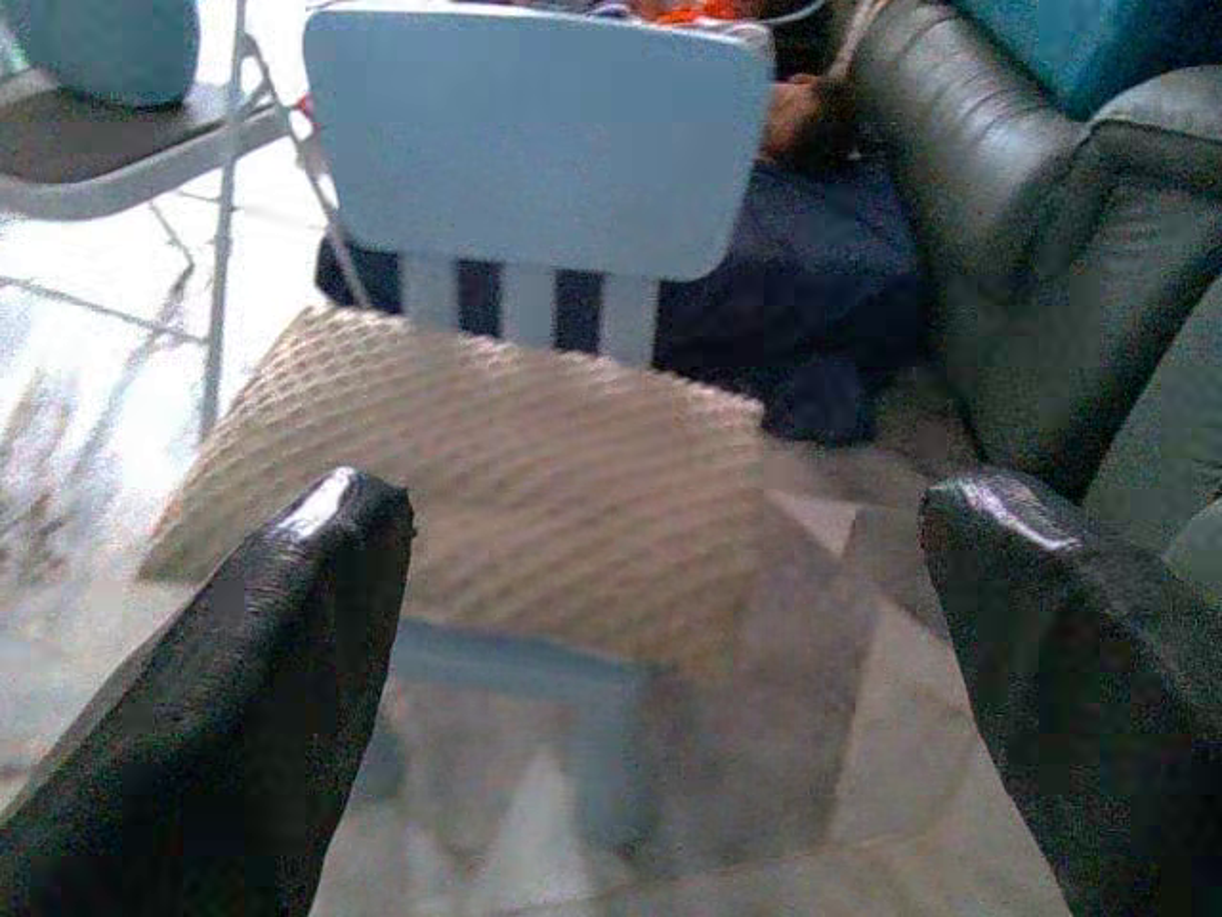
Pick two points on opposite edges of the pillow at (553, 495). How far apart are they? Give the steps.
Real size ≈ 40.7 cm
Edge pixels: (210, 436), (755, 531)
Size in pixels = √((755 − 210)² + (531 − 436)²) = 553 px
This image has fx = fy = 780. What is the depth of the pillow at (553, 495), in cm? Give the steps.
Distance from the camera = focal length × real size / size in pixels = 780 × 40.7 / 553 = 57.4 cm
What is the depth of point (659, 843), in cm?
76.4
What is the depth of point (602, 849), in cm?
75.7
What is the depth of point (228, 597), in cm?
6.8
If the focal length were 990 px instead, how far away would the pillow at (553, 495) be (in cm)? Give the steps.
Distance from the camera = focal length × real size / size in pixels = 990 × 40.7 / 553 = 72.9 cm
